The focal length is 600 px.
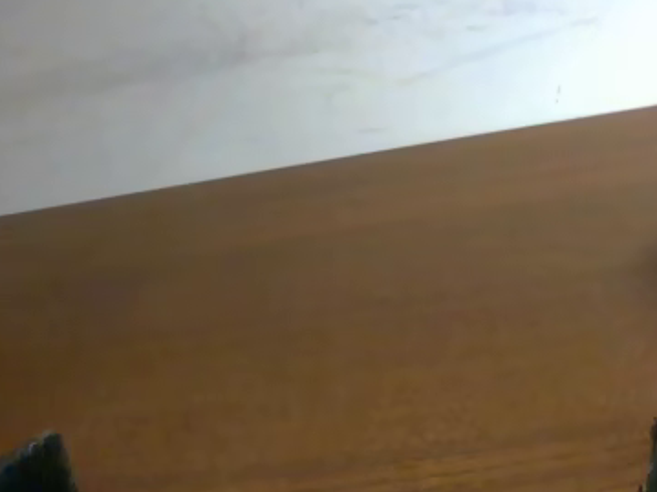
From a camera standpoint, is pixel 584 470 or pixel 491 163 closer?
pixel 584 470

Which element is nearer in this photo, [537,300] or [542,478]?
[542,478]

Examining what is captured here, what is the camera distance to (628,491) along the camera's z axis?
0.823 ft

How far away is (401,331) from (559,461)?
5.12 inches

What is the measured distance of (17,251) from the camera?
611 mm

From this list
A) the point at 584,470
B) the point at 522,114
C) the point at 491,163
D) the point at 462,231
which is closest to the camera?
the point at 584,470

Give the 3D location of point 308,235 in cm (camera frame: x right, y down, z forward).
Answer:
(-1.6, -0.9, 50.9)

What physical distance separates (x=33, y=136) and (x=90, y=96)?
8.5 cm

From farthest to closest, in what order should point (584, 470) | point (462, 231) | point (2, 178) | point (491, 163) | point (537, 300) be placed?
point (2, 178)
point (491, 163)
point (462, 231)
point (537, 300)
point (584, 470)

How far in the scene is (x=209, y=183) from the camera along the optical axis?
2.135 feet

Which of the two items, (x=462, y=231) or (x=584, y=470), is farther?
(x=462, y=231)

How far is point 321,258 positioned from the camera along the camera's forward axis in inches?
18.52

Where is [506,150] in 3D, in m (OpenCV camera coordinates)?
(0.170, -0.091, 0.559)

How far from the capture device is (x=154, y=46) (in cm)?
58.4

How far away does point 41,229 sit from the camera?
644 mm

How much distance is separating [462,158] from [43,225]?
44.6cm

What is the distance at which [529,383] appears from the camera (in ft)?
1.036

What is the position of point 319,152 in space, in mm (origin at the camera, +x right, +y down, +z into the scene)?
(-9, -98, 631)

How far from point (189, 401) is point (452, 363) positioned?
6.34 inches

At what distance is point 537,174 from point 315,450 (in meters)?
0.320

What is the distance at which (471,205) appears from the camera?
0.488 m

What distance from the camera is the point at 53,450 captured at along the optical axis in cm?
9.2

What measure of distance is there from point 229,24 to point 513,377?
421 mm
